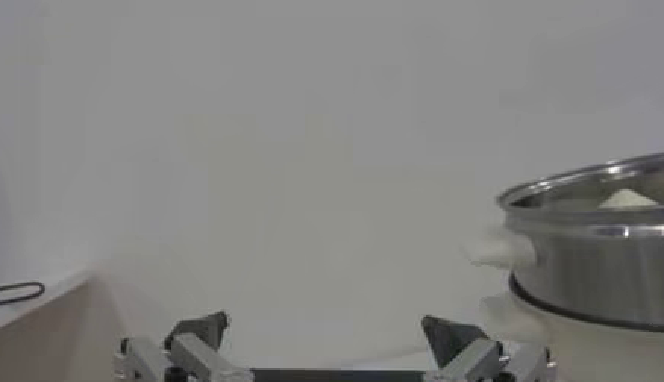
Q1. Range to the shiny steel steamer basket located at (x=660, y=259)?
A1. Relative to the camera, the shiny steel steamer basket located at (x=660, y=259) sits at a depth of 28.3 cm.

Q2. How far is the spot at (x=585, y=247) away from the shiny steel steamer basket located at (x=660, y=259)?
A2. Taking depth into account, the spot at (x=585, y=247) and the shiny steel steamer basket located at (x=660, y=259) are 4.1 cm apart.

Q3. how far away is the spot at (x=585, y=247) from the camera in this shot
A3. The spot at (x=585, y=247) has a depth from the camera of 31.6 cm.

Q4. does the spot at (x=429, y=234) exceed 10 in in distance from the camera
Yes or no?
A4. Yes

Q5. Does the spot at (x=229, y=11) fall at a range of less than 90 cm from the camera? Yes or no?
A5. Yes

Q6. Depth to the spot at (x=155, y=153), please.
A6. Relative to the camera, the spot at (x=155, y=153) sits at a depth of 66.3 cm.

